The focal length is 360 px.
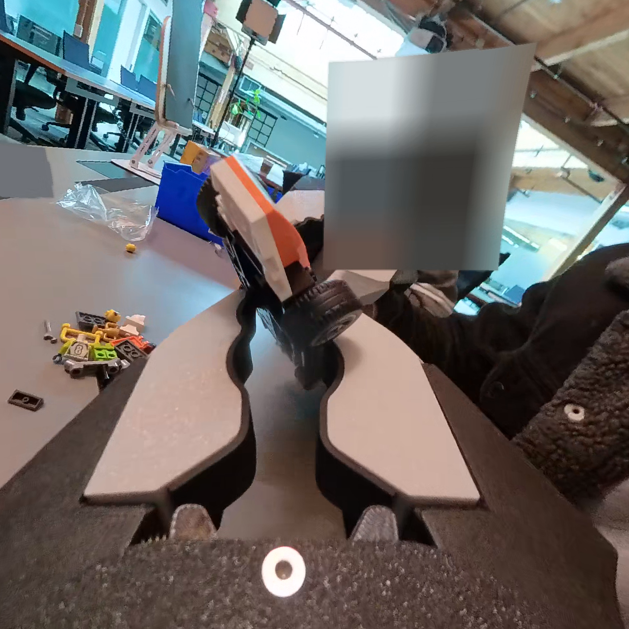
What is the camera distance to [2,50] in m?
2.40

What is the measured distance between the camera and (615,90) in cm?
465.8

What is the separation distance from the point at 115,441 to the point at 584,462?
12.37 inches

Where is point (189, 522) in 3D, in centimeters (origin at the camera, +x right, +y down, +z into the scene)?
(-2.0, 3.4, 5.5)

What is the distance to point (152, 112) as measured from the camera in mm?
4221

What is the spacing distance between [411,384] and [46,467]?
0.256ft

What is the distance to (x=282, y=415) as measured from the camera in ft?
1.07

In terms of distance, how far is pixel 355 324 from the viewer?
110 mm

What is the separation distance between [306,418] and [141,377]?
0.28 metres

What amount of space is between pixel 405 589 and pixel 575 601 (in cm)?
2.5

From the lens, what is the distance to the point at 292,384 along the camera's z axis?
0.38m

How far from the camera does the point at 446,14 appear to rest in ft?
14.12

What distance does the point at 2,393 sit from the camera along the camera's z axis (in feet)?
0.66

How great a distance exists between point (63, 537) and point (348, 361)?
2.65 inches

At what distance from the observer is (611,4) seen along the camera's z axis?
140.26 inches

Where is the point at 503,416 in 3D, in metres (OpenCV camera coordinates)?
(0.168, 0.094, 0.337)

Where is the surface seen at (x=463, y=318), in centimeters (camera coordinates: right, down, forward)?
(17.6, 0.8, 44.6)
